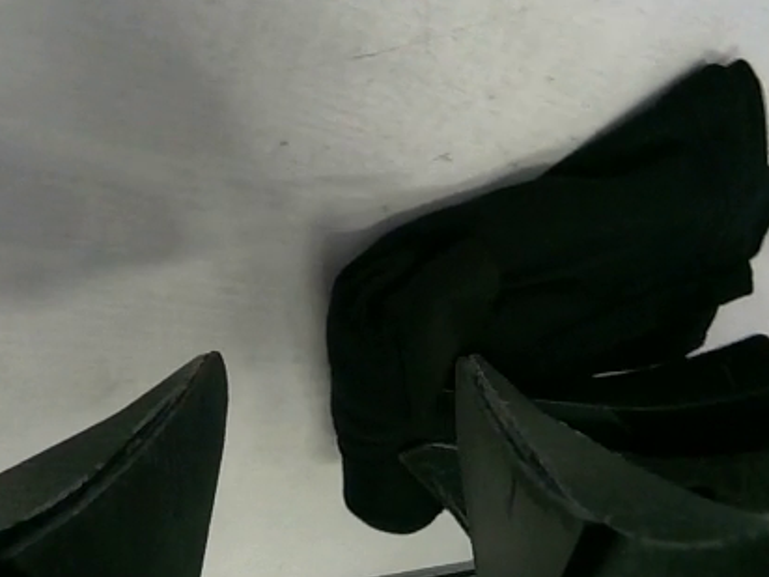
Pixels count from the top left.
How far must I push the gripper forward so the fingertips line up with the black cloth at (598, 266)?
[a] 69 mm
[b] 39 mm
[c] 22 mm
[a] 69 mm
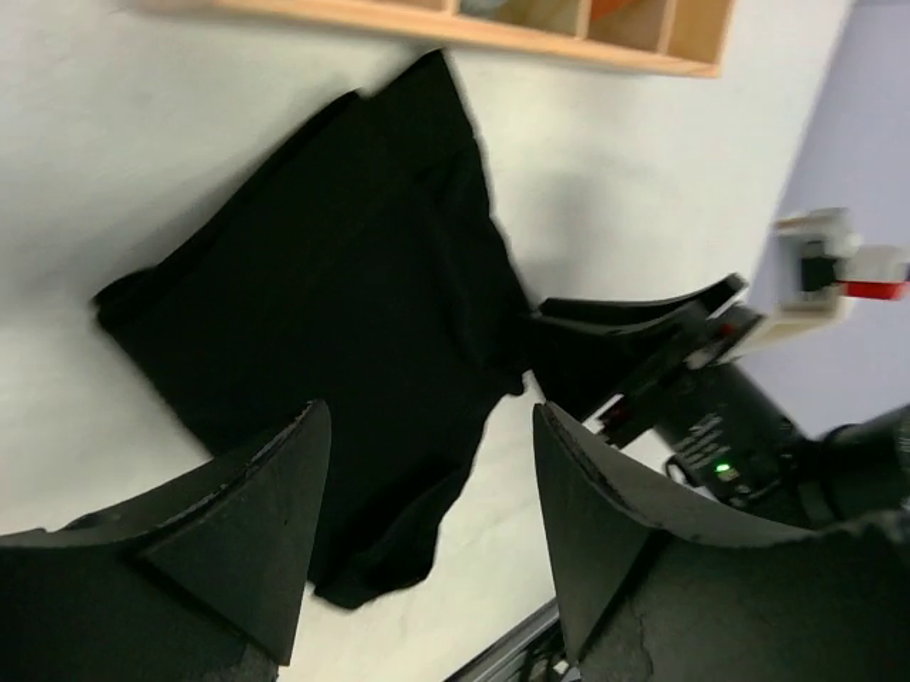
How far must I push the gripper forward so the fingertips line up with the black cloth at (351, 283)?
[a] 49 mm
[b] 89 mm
[b] 89 mm
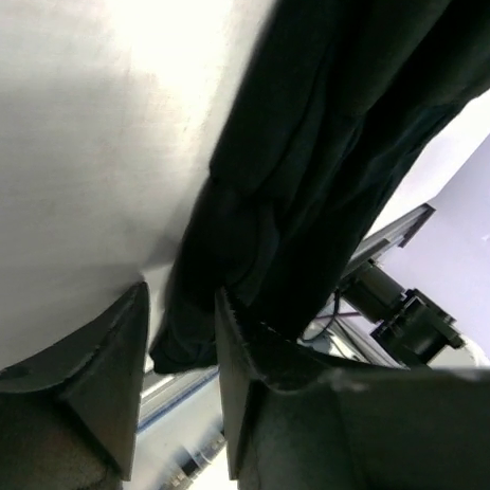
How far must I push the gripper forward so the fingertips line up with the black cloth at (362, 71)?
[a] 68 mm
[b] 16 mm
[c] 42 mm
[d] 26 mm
[d] 26 mm
